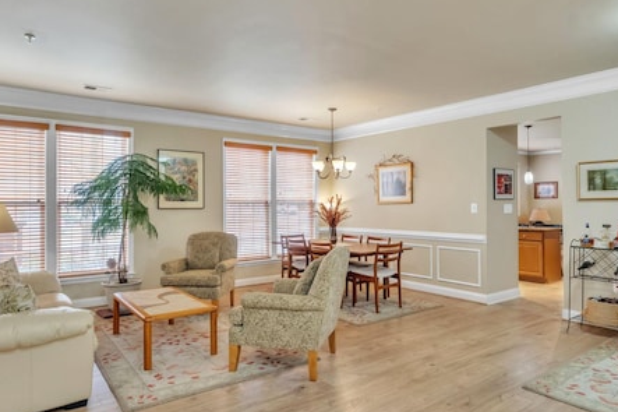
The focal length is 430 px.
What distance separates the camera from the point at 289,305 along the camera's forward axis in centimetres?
320

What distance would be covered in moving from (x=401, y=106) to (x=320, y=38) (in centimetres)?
268

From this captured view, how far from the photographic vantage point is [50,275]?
4.47 meters

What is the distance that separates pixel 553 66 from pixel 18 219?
6.19 metres

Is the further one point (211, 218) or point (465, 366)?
point (211, 218)

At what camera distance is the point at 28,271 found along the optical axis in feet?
15.9

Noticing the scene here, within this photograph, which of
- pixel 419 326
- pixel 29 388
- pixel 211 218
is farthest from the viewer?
pixel 211 218

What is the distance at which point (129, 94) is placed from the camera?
5.29 meters

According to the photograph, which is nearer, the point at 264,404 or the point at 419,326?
the point at 264,404

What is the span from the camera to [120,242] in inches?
225

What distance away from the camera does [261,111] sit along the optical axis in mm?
6214

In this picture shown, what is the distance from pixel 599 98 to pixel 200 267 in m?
5.04

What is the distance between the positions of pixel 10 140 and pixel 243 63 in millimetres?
3135

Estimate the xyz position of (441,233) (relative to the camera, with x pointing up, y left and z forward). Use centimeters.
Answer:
(-40, -191, 612)

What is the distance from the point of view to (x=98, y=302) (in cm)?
562

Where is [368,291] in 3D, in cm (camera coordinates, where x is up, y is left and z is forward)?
(-121, -86, 604)

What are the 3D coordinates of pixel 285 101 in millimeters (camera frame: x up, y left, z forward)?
(1373, 307, 5628)

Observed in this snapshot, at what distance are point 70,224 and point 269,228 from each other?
2982 millimetres

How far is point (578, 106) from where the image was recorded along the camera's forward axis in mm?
4719

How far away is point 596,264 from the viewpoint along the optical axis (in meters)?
4.65

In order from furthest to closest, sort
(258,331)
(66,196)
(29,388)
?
(66,196)
(258,331)
(29,388)

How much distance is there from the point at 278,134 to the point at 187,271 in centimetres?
296

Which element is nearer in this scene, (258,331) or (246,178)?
(258,331)
